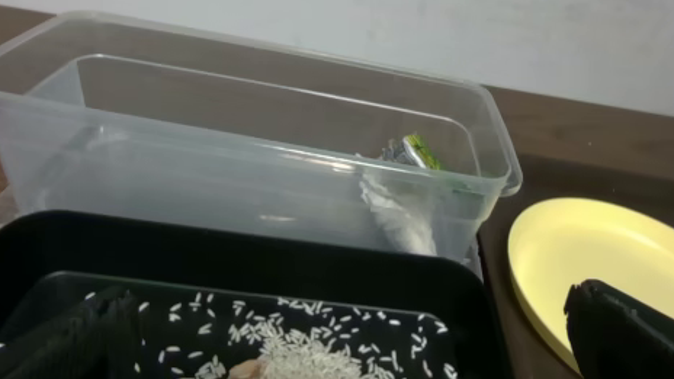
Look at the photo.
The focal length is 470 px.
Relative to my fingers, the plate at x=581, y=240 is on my right.
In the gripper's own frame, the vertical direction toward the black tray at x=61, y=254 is down.
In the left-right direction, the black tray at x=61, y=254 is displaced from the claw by 16.6 centimetres left.
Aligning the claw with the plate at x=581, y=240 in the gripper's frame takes 18.5 centimetres right and 16.4 centimetres down.
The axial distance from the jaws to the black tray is 14.1 centimetres.
